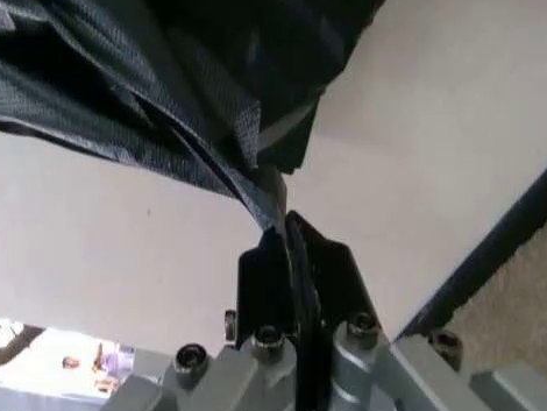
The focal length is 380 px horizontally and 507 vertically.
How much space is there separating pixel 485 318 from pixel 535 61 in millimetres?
293

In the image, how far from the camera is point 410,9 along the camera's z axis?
1.153 ft

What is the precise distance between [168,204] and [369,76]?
0.851 feet

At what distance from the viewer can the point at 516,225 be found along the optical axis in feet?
1.667

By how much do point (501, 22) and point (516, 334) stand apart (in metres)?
0.316

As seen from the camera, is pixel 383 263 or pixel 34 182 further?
pixel 383 263

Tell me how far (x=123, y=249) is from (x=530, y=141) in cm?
50.6

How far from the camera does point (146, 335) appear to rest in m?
0.636

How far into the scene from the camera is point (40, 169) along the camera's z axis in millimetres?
426

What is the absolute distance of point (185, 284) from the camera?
1.844 feet

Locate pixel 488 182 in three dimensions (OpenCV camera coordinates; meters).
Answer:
(0.254, -0.020, 0.469)

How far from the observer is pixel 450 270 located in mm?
564

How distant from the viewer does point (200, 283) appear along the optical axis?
561 mm

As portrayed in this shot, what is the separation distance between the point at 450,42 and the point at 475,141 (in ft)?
0.347

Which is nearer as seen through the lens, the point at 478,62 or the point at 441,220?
the point at 478,62

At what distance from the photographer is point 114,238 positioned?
50.0 centimetres

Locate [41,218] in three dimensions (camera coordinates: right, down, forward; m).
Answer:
(-0.303, 0.012, 0.471)

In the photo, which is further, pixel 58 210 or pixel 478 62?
pixel 58 210

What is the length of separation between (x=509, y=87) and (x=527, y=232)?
18.6 cm

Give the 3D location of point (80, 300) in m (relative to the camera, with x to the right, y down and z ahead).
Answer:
(-0.305, 0.113, 0.572)

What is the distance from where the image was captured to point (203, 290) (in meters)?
0.571
